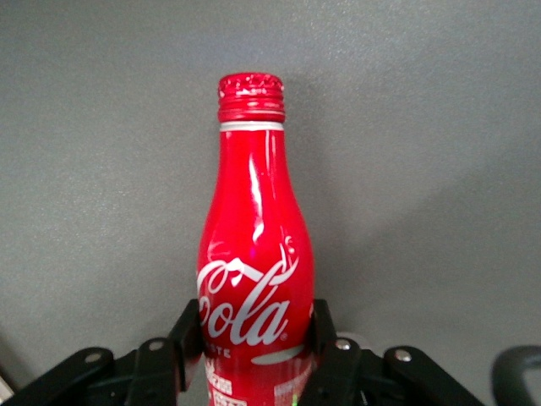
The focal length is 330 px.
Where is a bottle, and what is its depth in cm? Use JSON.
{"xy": [256, 260], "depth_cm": 11.8}
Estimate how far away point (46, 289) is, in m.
0.18
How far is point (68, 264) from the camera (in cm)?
17.4
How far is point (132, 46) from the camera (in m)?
0.16
